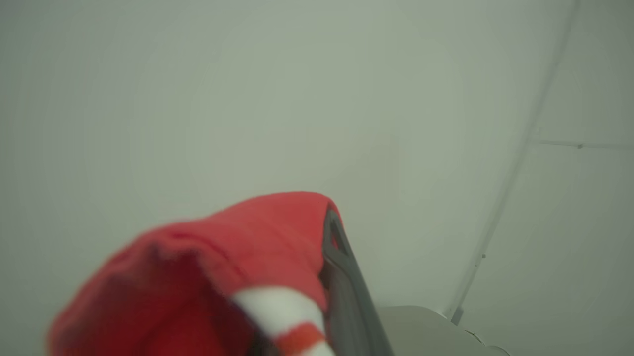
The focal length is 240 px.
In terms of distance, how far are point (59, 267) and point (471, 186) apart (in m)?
1.28

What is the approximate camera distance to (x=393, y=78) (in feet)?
2.23

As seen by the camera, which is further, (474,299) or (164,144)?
(474,299)

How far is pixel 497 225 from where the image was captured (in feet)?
3.19

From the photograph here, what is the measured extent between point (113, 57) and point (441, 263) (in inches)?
47.41

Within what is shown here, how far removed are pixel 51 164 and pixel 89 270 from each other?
0.806 feet

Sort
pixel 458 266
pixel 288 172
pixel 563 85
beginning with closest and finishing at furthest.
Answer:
pixel 288 172 → pixel 563 85 → pixel 458 266

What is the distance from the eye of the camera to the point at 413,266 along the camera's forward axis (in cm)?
96.1

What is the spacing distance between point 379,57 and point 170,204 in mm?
647

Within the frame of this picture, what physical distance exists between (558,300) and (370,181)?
2.489 feet

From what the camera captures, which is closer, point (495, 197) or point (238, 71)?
point (238, 71)

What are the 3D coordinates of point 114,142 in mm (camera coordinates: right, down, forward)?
(-413, -113, 489)

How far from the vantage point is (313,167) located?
680 millimetres

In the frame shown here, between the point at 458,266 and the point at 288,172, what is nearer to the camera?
the point at 288,172

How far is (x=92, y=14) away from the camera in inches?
16.25

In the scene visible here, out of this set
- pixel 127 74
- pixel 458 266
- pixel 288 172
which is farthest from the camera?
pixel 458 266

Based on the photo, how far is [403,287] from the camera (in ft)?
3.18

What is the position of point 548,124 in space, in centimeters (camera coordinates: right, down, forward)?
(79.7, -25.1, 80.9)

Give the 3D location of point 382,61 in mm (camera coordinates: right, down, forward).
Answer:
(175, -365, 649)

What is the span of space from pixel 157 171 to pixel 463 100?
36.32 inches

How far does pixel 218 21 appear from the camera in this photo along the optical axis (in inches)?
19.33

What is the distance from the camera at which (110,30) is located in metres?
0.43

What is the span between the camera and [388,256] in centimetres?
88.9
